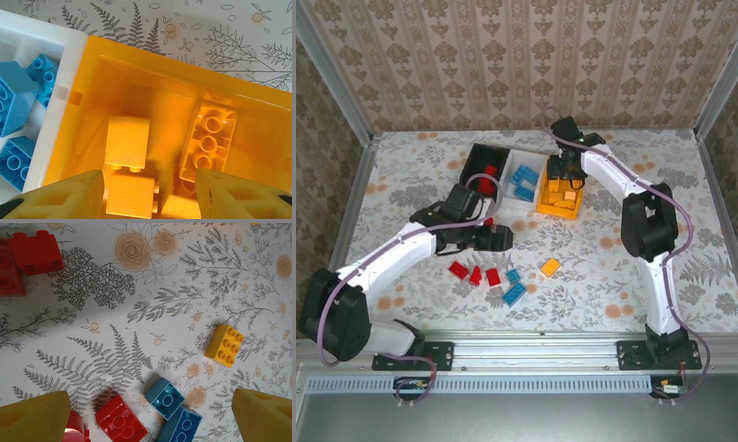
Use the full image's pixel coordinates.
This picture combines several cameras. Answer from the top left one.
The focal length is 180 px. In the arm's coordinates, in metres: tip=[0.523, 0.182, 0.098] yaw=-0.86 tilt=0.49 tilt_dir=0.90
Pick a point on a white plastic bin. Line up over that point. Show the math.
White plastic bin: pixel (68, 73)
Going straight down, the gripper lands at: (156, 150)
Error right in the picture ≈ -0.042 m
Error up in the picture ≈ 0.056 m
Picture right, in the arm's axes = (cos(yaw), sin(yaw)) = (cos(-0.86), sin(-0.86)) = (0.652, -0.758)
Picture up, in the arm's axes = (-sin(yaw), cos(yaw)) = (0.758, 0.652)
Move = error right · picture right + error up · picture up = -0.042 · (0.652, -0.758) + 0.056 · (0.758, 0.652) = (0.015, 0.068) m
Target = tip + move = (0.523, 0.182) + (0.015, 0.068) = (0.538, 0.250) m
Distance to move = √(0.015² + 0.068²) = 0.070 m
Lined up before moving (within 0.02 m)? 0.070 ≥ 0.02, so no
